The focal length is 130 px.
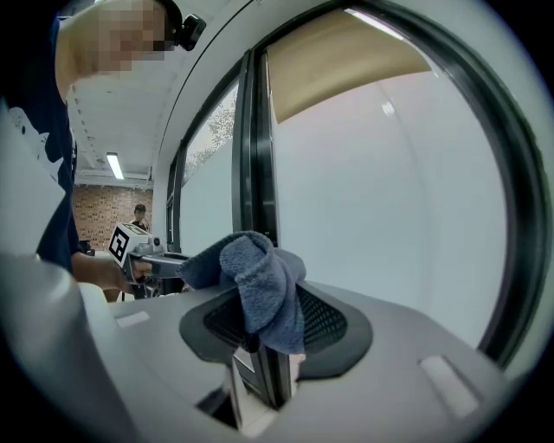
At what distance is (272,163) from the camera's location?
0.454 m

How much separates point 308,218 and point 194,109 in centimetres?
184.2

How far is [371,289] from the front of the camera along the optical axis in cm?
25.7

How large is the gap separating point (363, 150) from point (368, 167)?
1.91 inches

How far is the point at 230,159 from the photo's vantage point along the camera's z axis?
67.8 cm

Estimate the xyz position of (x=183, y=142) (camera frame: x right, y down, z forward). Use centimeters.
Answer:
(-145.5, -116.7, 162.3)

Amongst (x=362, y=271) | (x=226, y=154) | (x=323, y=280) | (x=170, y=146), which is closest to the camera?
(x=362, y=271)

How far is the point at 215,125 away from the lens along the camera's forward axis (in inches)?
36.20

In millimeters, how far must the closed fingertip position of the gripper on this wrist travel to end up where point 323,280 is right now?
302

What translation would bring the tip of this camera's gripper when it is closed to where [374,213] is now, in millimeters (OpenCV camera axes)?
(236, -61, 158)

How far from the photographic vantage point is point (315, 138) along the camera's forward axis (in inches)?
13.90

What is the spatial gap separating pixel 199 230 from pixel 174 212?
3.121ft

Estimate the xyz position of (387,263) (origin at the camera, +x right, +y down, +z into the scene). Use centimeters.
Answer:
(25.7, 10.9, 24.1)

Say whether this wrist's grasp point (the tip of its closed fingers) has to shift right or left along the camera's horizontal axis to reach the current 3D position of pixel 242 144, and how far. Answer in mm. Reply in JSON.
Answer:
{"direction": "left", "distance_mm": 137}

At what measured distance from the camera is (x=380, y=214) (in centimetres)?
25.6

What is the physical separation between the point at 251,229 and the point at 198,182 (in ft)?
3.075

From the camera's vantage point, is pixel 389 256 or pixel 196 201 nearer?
pixel 389 256

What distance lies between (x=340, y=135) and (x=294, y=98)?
24.6cm

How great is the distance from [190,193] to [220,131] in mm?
757

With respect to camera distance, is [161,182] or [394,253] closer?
[394,253]

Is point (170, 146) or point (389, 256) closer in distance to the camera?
point (389, 256)

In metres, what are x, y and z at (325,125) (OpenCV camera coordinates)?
(0.146, -0.272, 0.330)

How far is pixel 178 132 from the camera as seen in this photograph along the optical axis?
4.739 ft

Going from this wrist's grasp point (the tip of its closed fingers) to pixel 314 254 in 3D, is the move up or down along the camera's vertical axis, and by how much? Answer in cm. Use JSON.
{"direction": "down", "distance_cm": 5.7}

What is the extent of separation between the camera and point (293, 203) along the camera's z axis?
16.02 inches

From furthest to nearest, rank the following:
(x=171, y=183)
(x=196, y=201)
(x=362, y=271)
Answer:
1. (x=171, y=183)
2. (x=196, y=201)
3. (x=362, y=271)

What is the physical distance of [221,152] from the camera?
0.774m
